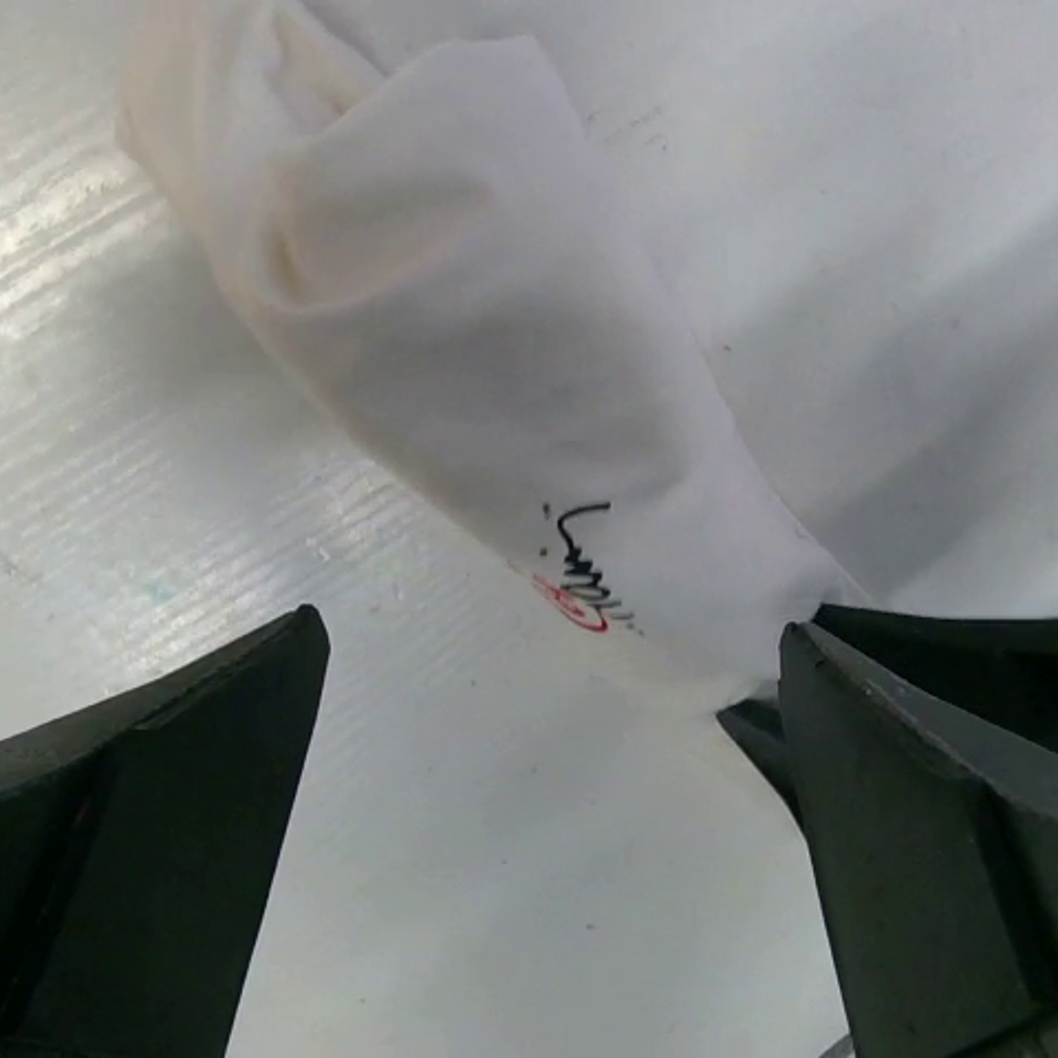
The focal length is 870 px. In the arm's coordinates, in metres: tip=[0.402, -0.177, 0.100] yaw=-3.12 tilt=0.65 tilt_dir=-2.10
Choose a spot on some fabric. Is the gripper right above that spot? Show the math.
Fabric: at (417, 236)
Where the gripper would land: (439, 495)
Gap right in the picture ~ -0.016 m
Gap up in the picture ~ 0.065 m
Picture right, in the arm's axes = (cos(yaw), sin(yaw)) = (cos(-3.12), sin(-3.12)) = (-1.000, -0.022)
Picture up, in the arm's axes = (-sin(yaw), cos(yaw)) = (0.022, -1.000)
Move = gap right * picture right + gap up * picture up = -0.016 * (-1.000, -0.022) + 0.065 * (0.022, -1.000) = (0.017, -0.065) m
Target = tip + move = (0.402, -0.177) + (0.017, -0.065) = (0.419, -0.242) m
Length of the move = sqrt(0.017**2 + (-0.065)**2) = 0.067 m
Lined up (within 0.02 m)? 0.067 >= 0.02, so no
